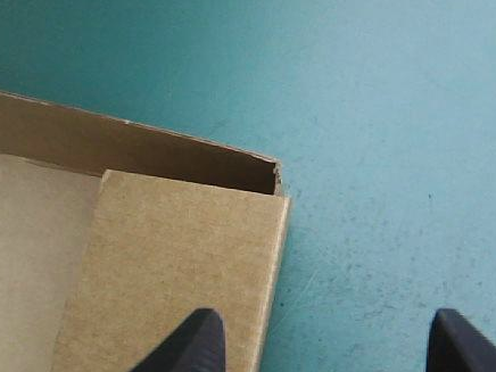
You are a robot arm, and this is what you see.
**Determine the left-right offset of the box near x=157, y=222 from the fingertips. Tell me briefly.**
Around 68 mm left.

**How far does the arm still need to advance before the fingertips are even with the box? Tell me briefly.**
About 110 mm along the axis.

